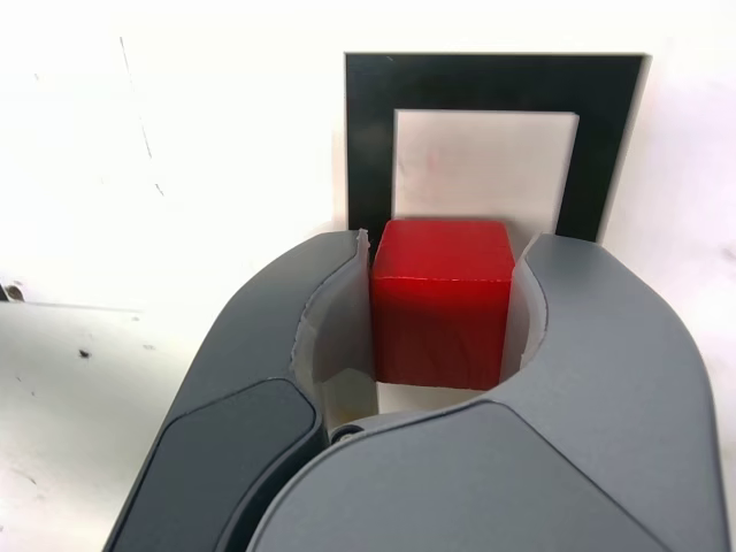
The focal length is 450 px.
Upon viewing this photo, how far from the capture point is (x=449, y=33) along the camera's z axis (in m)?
0.144

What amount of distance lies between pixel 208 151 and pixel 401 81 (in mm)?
77

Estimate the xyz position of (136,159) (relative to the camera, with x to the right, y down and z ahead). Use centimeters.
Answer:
(-9.0, -4.6, 17.6)

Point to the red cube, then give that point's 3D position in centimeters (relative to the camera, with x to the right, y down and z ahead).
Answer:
(443,301), at (2.2, 0.7, 12.5)

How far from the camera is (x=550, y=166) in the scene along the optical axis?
160mm

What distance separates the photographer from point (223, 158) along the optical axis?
172 millimetres

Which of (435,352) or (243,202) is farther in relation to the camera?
(243,202)

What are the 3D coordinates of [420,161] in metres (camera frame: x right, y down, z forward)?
(0.020, -0.042, 0.164)

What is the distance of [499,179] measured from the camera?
0.164 m

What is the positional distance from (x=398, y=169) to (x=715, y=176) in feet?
0.363

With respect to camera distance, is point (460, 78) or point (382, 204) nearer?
point (460, 78)

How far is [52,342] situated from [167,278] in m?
0.082

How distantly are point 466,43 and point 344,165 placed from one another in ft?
0.189

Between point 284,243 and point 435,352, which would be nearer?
point 435,352

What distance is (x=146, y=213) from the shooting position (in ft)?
0.612

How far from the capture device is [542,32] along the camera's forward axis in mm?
141

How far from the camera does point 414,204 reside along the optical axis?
17.1 cm

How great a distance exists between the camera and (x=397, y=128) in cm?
15.9
